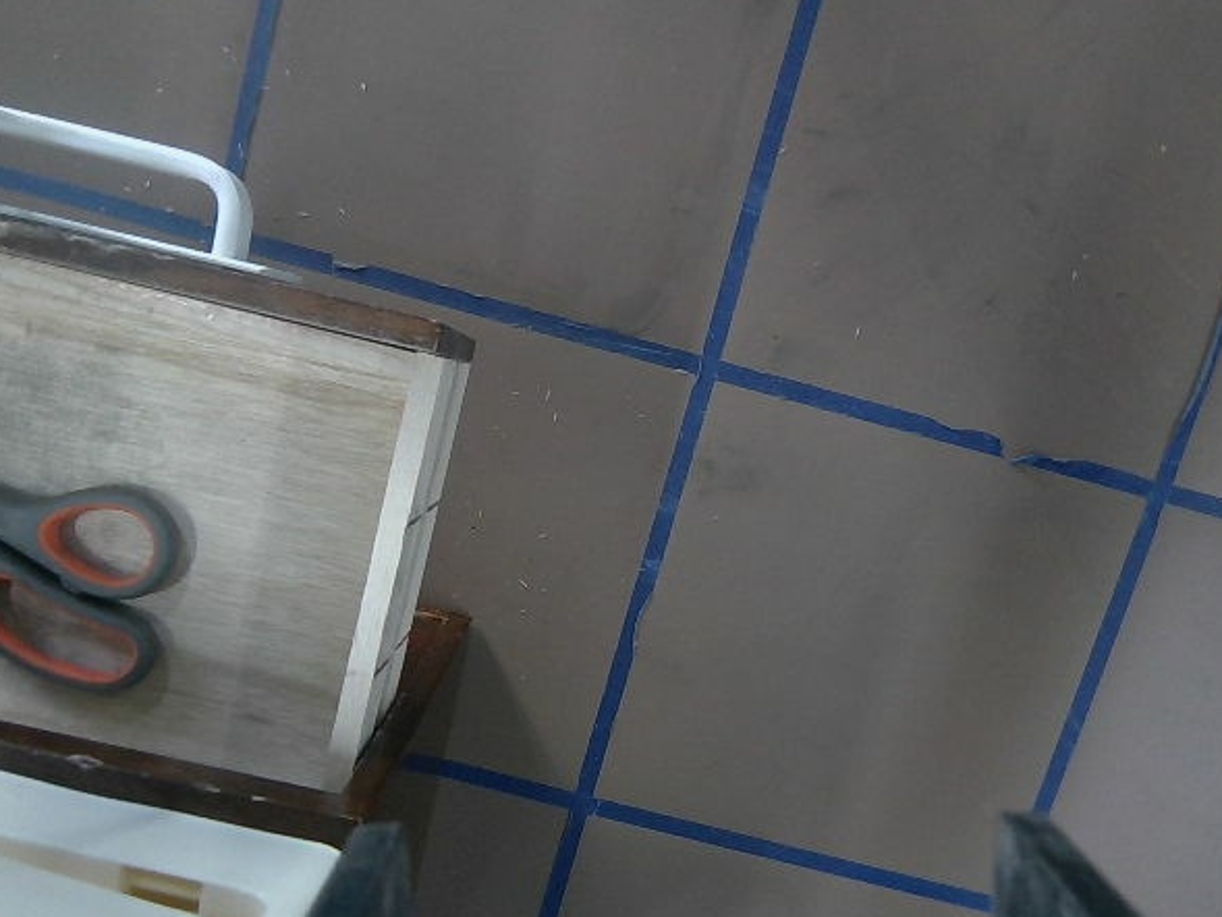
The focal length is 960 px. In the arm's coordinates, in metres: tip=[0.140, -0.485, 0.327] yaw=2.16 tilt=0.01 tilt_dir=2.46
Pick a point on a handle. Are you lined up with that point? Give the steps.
Handle: pixel (94, 646)
Where the gripper would land: (642, 543)
Error right in the picture ≈ -0.207 m
Error up in the picture ≈ -0.013 m
Picture right, in the arm's axes = (cos(yaw), sin(yaw)) = (cos(2.16), sin(2.16)) = (-0.556, 0.831)
Picture up, in the arm's axes = (-sin(yaw), cos(yaw)) = (-0.831, -0.556)
Move = error right × picture right + error up × picture up = -0.207 × (-0.556, 0.831) + (-0.013) × (-0.831, -0.556) = (0.126, -0.165) m
New position = tip + move = (0.140, -0.485) + (0.126, -0.165) = (0.266, -0.650) m
Length of the move = √(0.126² + (-0.165)²) = 0.208 m
Lined up (within 0.02 m)? 0.208 ≥ 0.02, so no
